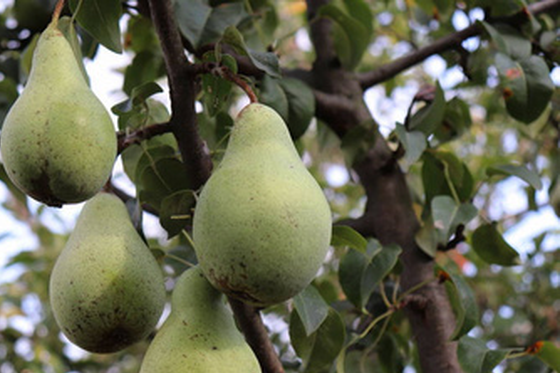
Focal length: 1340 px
the green pear located at (260, 215) depth estimate - 67.6 cm
range to the sunlit leaf located at (525, 86) - 99.8 cm
the point at (74, 318)/the point at (430, 331) closer to camera - the point at (74, 318)
measured distance the sunlit leaf located at (525, 86) to the green pear located at (260, 215) - 40.1 cm
distance between the point at (74, 318) and the point at (198, 348) - 7.1 cm
